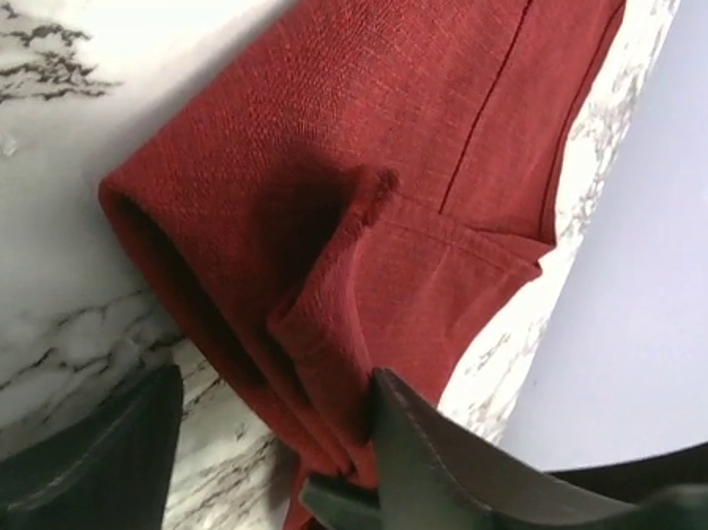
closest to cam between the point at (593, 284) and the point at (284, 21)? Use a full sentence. In the comparison between the point at (593, 284) and the point at (284, 21), the closer to the camera is the point at (284, 21).
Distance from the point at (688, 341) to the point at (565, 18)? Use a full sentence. Measured point to point, the point at (565, 18) and the point at (688, 341) are 42.8 cm apart.
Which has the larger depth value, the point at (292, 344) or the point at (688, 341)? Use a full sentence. Of the point at (292, 344) and the point at (688, 341), the one sitting further away is the point at (688, 341).
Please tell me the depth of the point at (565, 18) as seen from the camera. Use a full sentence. The camera sees the point at (565, 18) at a depth of 28.2 cm.
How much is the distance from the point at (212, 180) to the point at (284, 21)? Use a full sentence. The 3D distance between the point at (212, 180) and the point at (284, 21) comes to 3.8 cm.
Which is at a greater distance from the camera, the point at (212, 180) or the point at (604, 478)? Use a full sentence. In this photo, of the point at (212, 180) and the point at (604, 478), the more distant one is the point at (604, 478).
